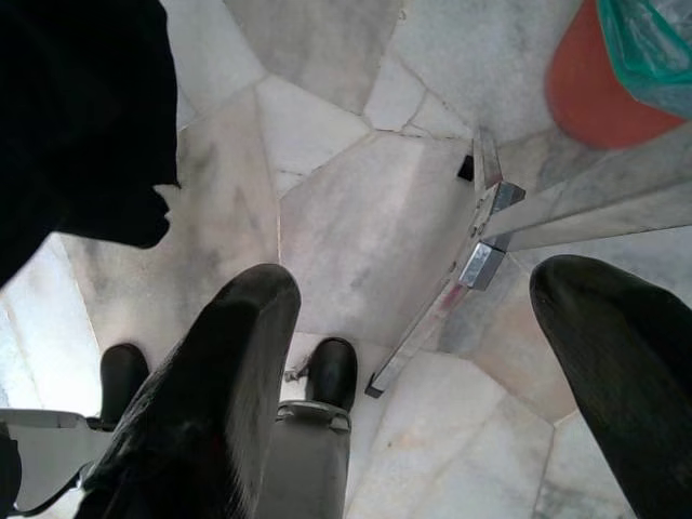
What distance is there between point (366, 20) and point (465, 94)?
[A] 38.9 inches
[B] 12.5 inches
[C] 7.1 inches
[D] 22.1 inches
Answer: [C] 7.1 inches
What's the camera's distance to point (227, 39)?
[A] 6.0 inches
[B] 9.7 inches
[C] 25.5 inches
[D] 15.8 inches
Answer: [C] 25.5 inches
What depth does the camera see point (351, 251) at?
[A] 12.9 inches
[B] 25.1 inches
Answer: [B] 25.1 inches
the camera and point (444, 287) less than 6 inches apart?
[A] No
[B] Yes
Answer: [A] No
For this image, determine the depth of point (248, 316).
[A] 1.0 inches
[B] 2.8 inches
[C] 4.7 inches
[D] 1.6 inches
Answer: [B] 2.8 inches
